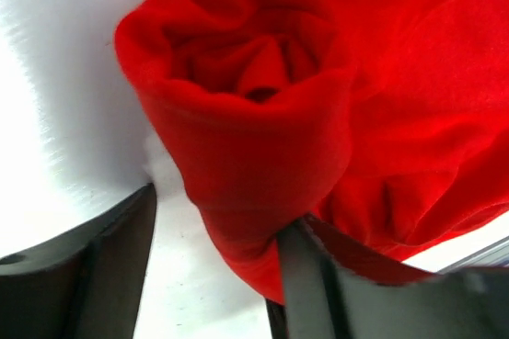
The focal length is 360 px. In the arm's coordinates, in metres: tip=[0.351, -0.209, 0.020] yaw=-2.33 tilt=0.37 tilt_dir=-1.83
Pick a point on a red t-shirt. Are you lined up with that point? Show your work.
Red t-shirt: pixel (249, 141)
Spot straight below the gripper: (214, 195)
Gap right in the picture ≈ 0.003 m
Gap up in the picture ≈ 0.048 m
Picture right, in the arm's axes = (cos(yaw), sin(yaw)) = (cos(-2.33), sin(-2.33)) = (-0.688, -0.725)
Picture up, in the arm's axes = (-sin(yaw), cos(yaw)) = (0.725, -0.688)
Move = gap right * picture right + gap up * picture up = 0.003 * (-0.688, -0.725) + 0.048 * (0.725, -0.688) = (0.033, -0.035) m
Goal = tip + move = (0.351, -0.209) + (0.033, -0.035) = (0.384, -0.244) m
Distance to move = sqrt(0.033^2 + (-0.035)^2) = 0.048 m
Lined up (within 0.02 m)? 0.048 >= 0.02, so no
